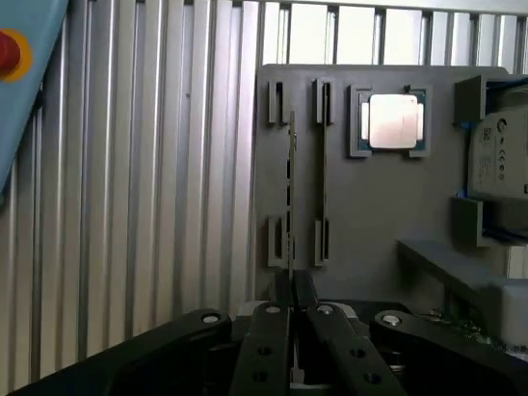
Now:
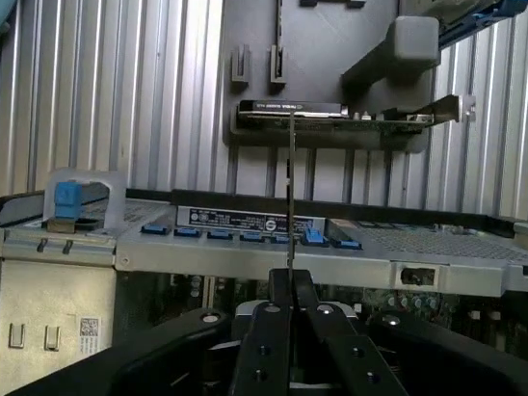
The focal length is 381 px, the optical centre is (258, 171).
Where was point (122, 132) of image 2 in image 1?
[139, 311]
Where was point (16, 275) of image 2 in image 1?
out of view
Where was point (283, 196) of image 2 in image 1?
hidden
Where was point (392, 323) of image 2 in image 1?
on the gripper
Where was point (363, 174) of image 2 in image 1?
hidden
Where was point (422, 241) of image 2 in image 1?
out of view
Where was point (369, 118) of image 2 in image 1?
hidden
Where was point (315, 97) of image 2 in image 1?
[365, 269]
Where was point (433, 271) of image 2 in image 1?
out of view
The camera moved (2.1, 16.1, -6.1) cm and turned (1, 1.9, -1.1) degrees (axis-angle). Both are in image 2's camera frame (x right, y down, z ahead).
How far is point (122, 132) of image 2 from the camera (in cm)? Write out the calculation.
In image 1: (139, 311)
Lens distortion: small
With the camera's turn undone = (139, 311) rotated by (-1, -1.9, 1.1) degrees = (121, 318)
Disparity in y = 318 - 132 = 186 px
Pixels from centre = 318 - 171 = 147 px
Depth = (focal length · move down - pixels from centre · move ahead) / disparity = (381 · 16.1 - 147 · (-6.1)) / 186 = (6134.1 - (-896.7)) / 186 = 7030.8 / 186 = 37.8 cm
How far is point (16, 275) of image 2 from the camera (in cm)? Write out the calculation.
In image 1: out of view, so can't triangulate
Estimated depth ≈ 21.1 cm
